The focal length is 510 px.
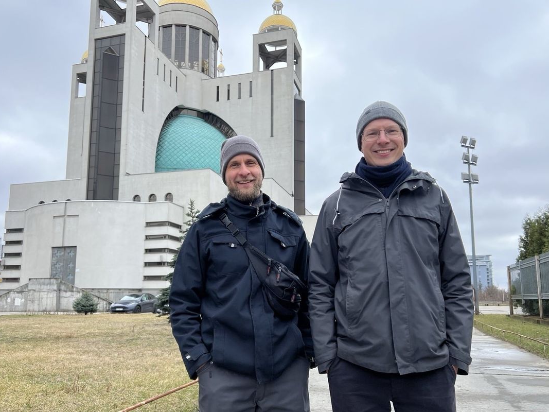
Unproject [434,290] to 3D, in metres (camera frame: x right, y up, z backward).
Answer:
(0.80, -0.42, -2.54)

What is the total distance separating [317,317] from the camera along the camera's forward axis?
2643 mm

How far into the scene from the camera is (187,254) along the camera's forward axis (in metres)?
2.92

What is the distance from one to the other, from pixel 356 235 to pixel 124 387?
495 centimetres

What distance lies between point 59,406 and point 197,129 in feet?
171

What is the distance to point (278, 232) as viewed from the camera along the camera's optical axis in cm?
303

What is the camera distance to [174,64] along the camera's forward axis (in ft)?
188

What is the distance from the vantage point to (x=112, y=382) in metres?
6.74

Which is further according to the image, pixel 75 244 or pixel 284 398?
pixel 75 244

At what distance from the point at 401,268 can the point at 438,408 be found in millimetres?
674

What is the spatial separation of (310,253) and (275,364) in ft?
2.05

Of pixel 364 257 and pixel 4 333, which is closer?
pixel 364 257

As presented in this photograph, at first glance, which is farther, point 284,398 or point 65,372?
point 65,372

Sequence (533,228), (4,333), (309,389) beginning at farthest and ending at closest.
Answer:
(533,228)
(4,333)
(309,389)

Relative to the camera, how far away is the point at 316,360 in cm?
260

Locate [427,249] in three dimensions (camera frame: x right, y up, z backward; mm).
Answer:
(781, -222, -2609)

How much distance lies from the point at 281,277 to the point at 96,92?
47401 millimetres

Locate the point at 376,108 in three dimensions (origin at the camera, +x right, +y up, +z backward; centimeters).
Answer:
(58, 55, -289)

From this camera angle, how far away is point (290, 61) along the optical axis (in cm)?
5575

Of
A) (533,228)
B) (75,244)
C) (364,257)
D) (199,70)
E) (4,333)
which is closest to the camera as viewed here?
(364,257)

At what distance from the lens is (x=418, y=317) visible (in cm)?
246

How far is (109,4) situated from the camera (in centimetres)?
4894

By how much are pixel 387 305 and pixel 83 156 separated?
47.4 meters
